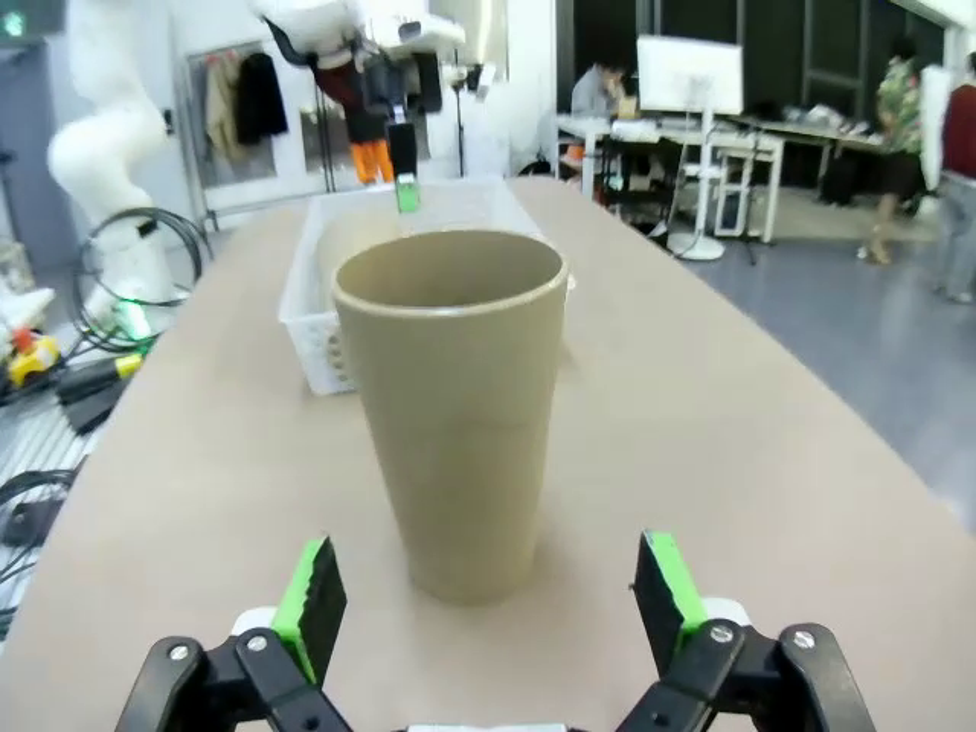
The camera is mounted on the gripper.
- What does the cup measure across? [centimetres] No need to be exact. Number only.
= 7
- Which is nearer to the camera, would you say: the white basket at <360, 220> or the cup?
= cup
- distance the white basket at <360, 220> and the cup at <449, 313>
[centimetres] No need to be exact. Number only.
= 48
